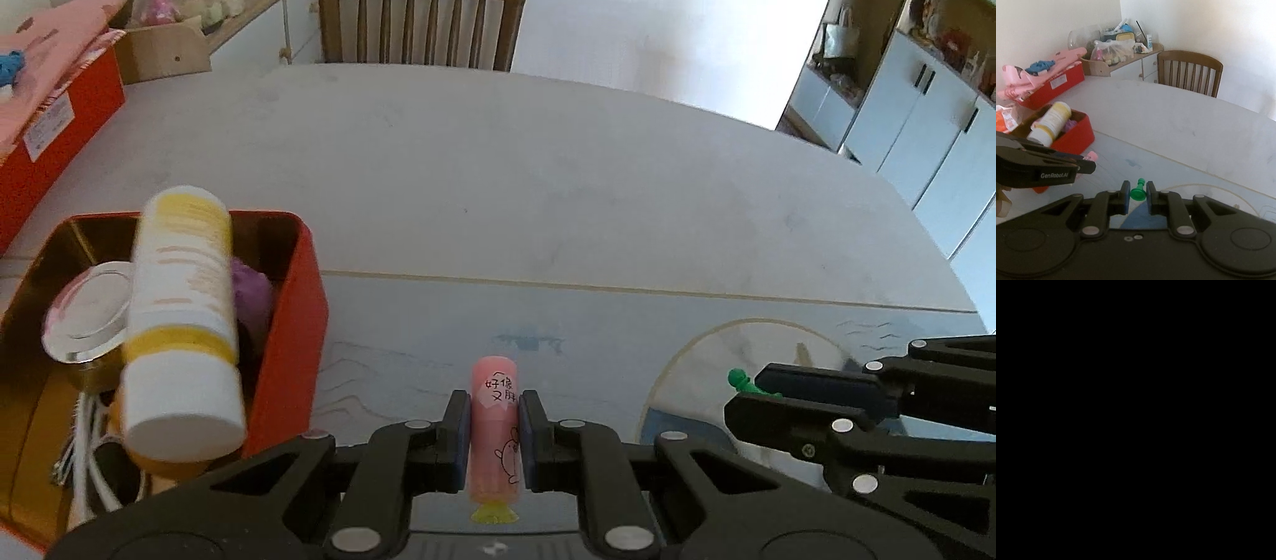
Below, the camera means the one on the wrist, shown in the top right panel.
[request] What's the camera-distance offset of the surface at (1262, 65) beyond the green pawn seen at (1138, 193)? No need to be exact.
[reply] 58 cm
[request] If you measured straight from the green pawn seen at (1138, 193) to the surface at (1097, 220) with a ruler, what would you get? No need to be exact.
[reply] 6 cm
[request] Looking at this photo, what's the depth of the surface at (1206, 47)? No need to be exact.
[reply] 86 cm
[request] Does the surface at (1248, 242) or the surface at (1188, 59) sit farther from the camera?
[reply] The surface at (1188, 59)
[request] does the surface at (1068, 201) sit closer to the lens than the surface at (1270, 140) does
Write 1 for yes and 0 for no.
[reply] 1
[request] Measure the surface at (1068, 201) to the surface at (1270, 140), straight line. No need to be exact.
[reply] 44 cm
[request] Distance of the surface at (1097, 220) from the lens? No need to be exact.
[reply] 6 cm
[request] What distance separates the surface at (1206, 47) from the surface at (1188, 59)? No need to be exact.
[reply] 16 cm
